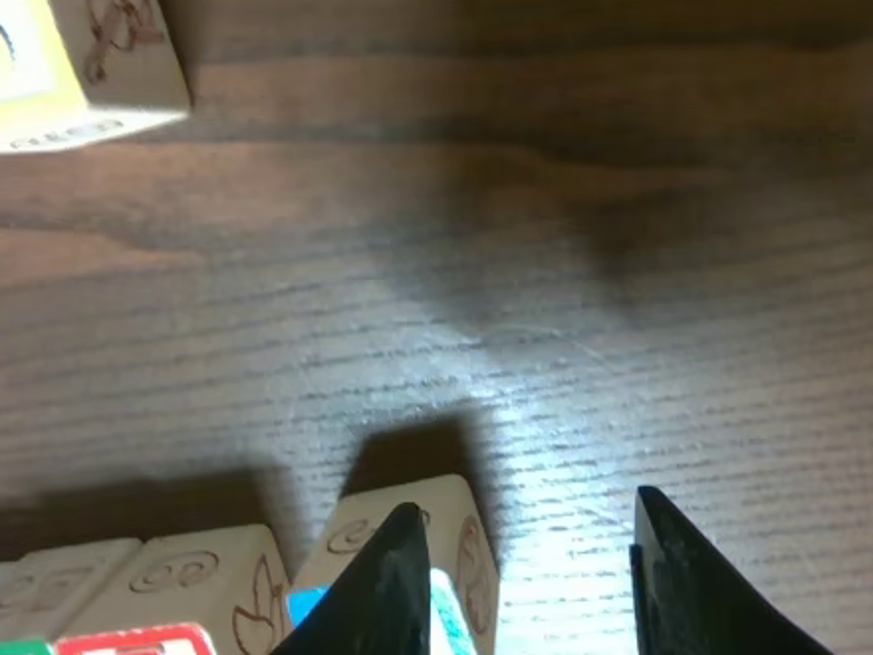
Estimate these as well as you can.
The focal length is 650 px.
Q1. Does a leftward nudge carry the block near <30, 62> away from the centre or toward the centre of the image?
A1. Away from the centre.

Q2. If I poke the block near <30, 62> on its right side, will it slide toward the centre of the photo?
A2. No.

